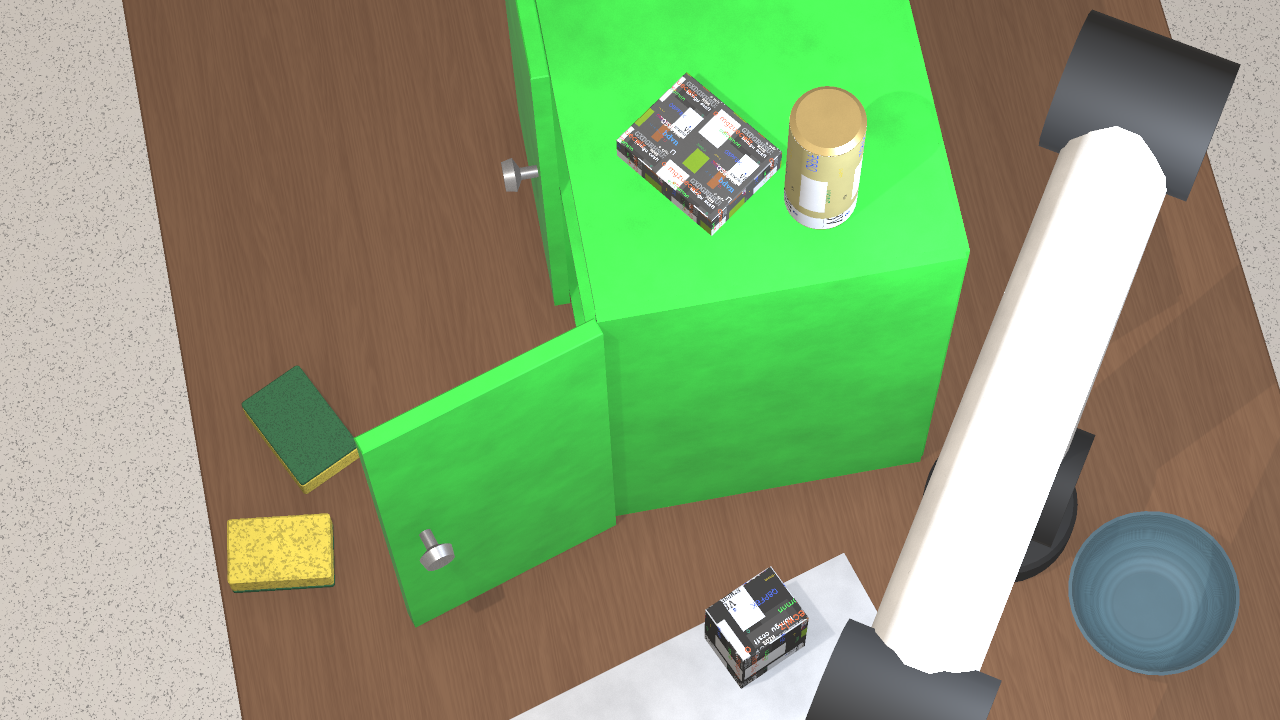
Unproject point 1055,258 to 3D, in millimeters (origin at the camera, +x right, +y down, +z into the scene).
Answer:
(275, -67, 1976)

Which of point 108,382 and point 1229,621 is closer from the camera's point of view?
point 1229,621

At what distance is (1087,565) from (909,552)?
1.925ft

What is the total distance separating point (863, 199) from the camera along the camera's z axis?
2163 mm

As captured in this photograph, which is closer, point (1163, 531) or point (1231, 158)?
point (1163, 531)

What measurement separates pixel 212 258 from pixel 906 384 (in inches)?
25.92

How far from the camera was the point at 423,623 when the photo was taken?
251.7 cm

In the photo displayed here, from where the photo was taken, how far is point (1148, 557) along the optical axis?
2525mm

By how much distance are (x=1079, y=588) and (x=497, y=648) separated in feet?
1.61

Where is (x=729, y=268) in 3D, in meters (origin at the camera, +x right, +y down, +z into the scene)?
(0.064, -0.066, 2.145)

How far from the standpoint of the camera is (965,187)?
104.62 inches

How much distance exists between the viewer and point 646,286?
214.1 centimetres

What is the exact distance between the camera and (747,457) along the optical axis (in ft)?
8.11

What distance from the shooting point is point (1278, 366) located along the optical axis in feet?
10.96

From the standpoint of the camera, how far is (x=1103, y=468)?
256.1 cm

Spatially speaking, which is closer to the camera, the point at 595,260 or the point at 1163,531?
the point at 595,260

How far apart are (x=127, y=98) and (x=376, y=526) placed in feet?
3.59
